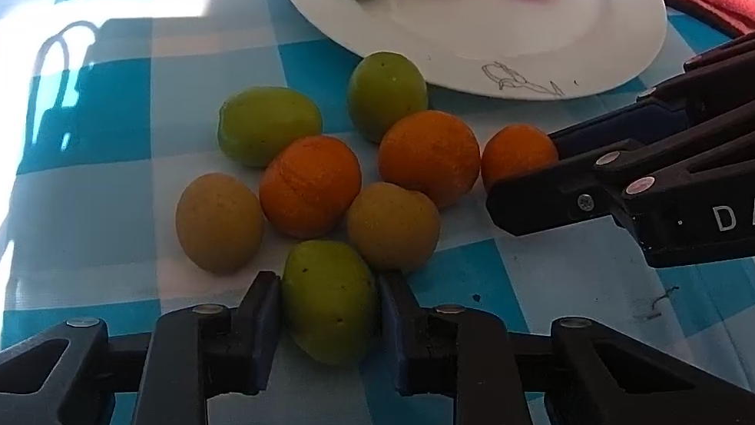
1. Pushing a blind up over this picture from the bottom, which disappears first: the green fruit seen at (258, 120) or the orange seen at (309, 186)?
the orange
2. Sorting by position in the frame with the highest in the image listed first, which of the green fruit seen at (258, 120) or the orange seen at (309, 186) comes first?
the green fruit
